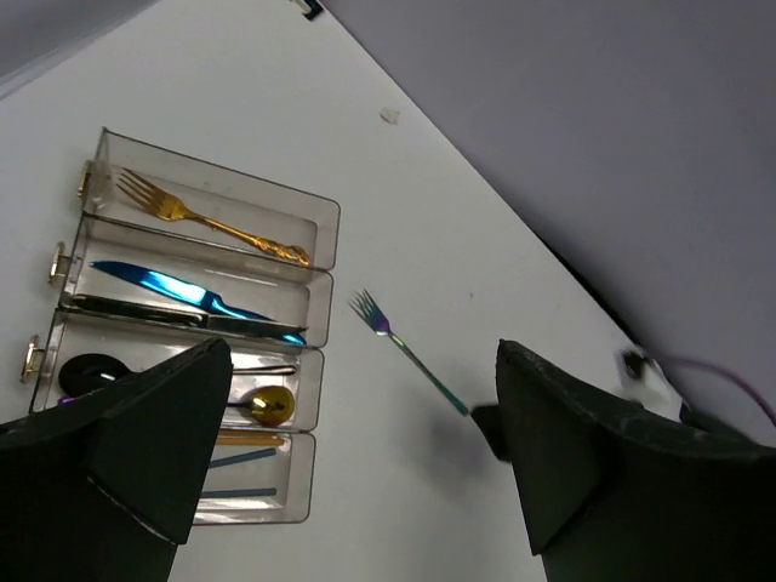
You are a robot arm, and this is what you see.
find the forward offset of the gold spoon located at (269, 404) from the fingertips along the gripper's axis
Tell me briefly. Looks like 13.4 centimetres.
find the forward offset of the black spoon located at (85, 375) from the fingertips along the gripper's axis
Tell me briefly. Looks like 11.4 centimetres.
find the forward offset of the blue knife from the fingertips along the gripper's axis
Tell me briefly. Looks like 21.4 centimetres.
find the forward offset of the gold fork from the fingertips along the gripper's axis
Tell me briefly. Looks like 28.7 centimetres.
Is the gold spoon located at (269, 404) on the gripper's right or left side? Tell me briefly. Left, I think.
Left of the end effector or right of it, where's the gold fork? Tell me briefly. I'd say left.
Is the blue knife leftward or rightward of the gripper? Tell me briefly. Left, I think.
